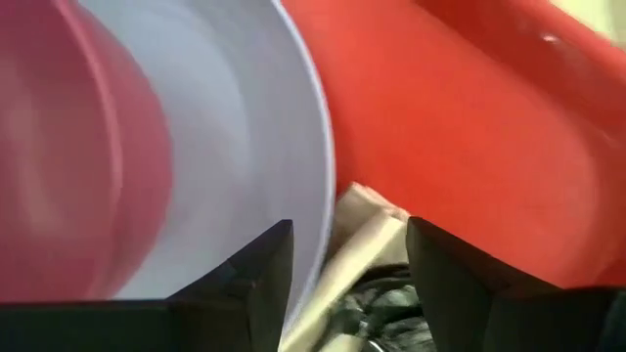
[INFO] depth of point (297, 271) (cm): 14.1
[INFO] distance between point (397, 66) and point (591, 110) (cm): 9.0
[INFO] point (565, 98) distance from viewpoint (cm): 14.7
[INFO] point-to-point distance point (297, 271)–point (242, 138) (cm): 7.1
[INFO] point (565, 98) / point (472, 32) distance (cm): 5.3
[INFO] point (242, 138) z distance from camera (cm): 16.1
